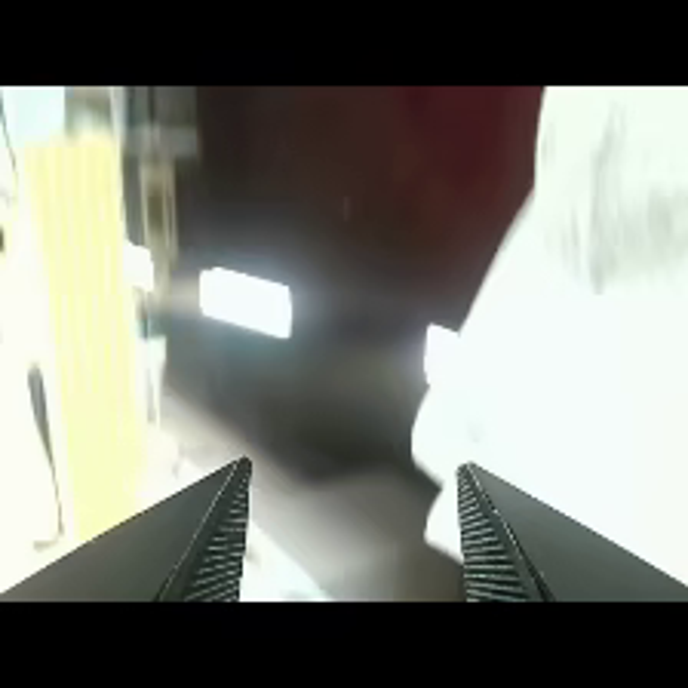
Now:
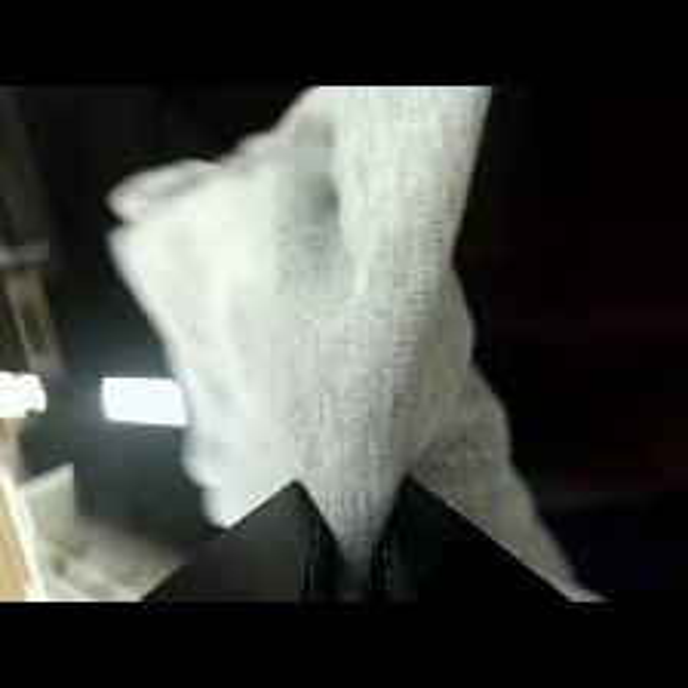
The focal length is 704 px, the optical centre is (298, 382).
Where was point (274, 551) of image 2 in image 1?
on the gripper
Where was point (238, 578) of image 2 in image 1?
on the gripper
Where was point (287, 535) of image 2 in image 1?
on the gripper
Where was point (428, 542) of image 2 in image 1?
on the gripper
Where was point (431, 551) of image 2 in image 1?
on the gripper
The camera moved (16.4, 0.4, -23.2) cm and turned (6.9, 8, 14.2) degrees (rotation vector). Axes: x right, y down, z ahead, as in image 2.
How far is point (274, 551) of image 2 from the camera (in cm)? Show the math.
In image 1: it moves with the camera, so can't triangulate
Estimated depth ≈ 11.8 cm
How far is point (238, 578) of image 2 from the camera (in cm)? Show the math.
In image 1: it moves with the camera, so can't triangulate
Estimated depth ≈ 10.7 cm
